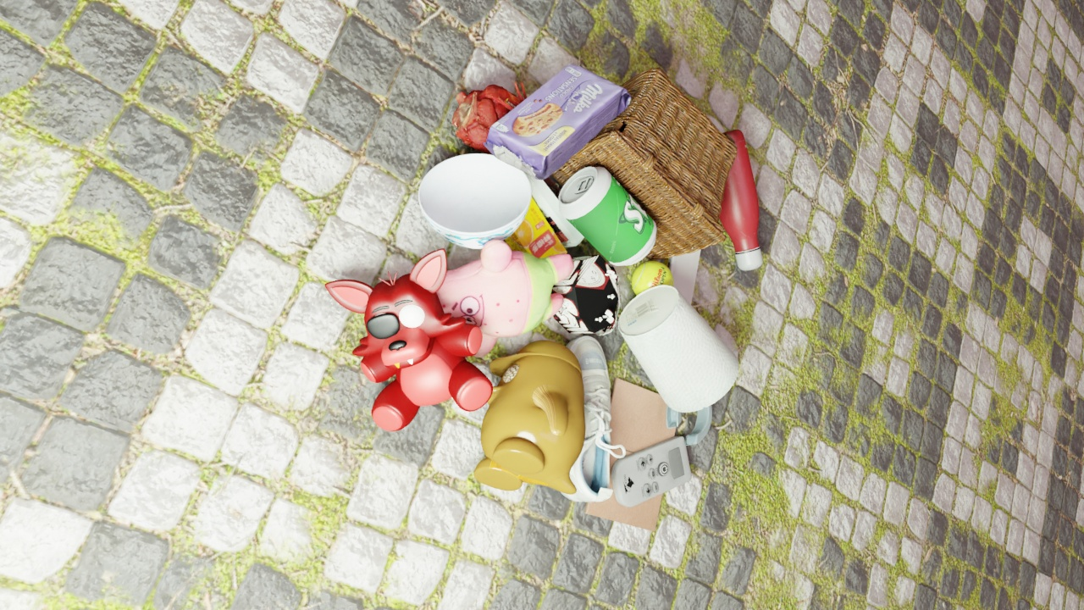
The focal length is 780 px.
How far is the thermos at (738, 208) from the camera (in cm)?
133.7
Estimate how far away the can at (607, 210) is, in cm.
110.4
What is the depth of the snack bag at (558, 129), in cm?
102.6
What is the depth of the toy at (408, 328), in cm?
94.6
